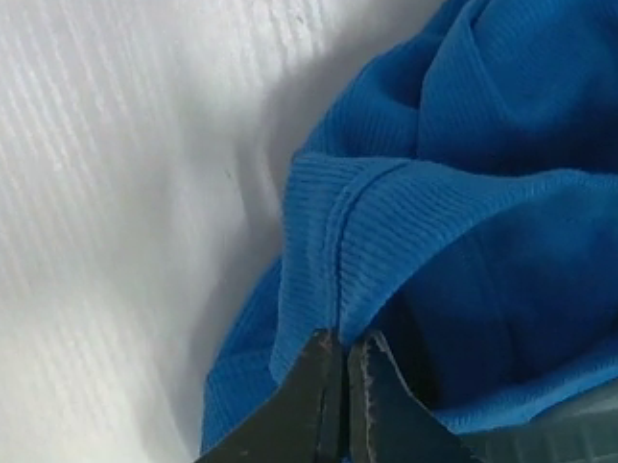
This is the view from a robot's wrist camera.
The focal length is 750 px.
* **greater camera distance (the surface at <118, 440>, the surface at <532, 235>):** surface at <118, 440>
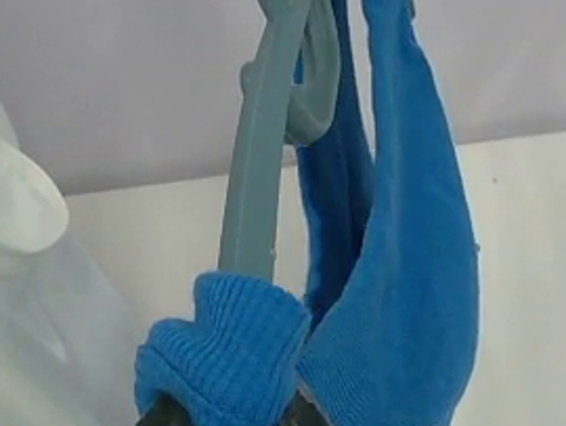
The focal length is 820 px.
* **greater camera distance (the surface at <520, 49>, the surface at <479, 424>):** surface at <520, 49>
